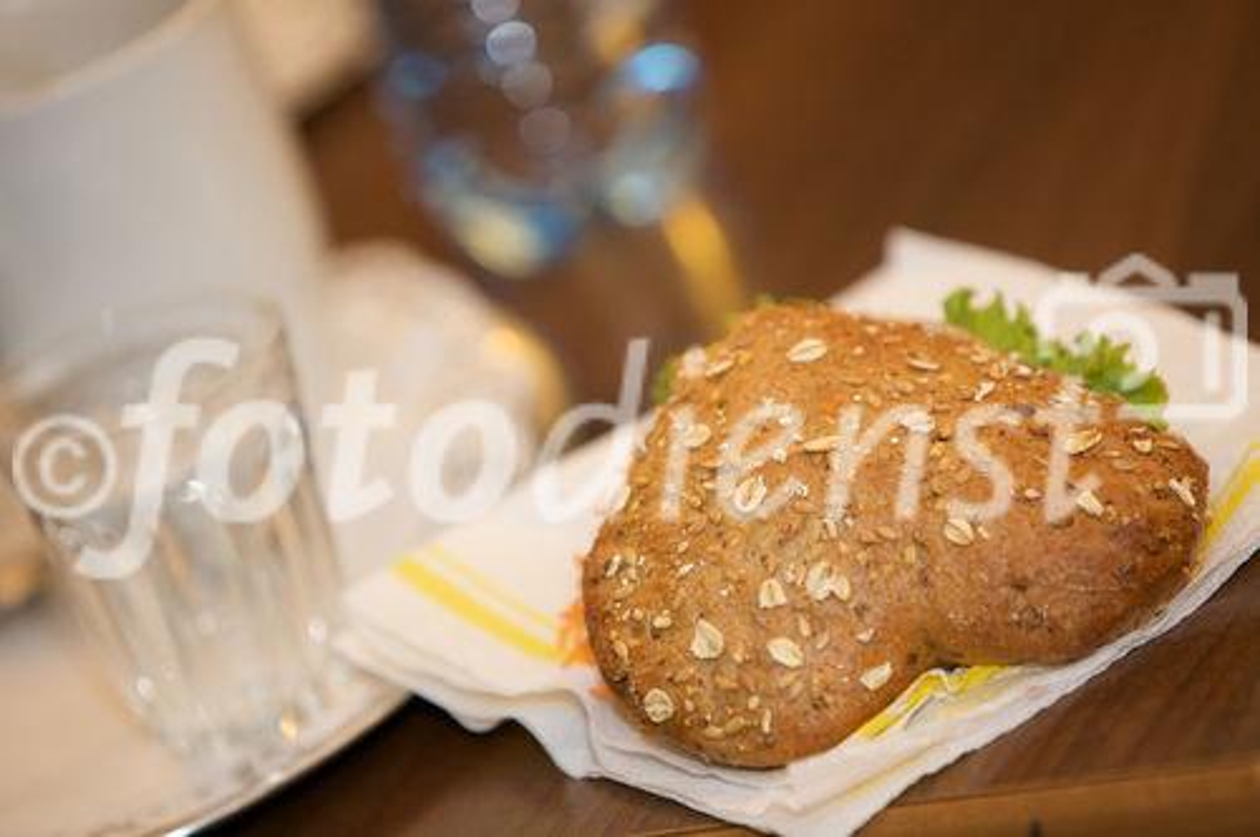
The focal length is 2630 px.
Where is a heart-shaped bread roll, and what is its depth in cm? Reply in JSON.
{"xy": [870, 528], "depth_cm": 47.9}
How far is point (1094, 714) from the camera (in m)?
0.467
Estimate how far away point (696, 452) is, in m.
0.502
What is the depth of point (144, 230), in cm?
61.5
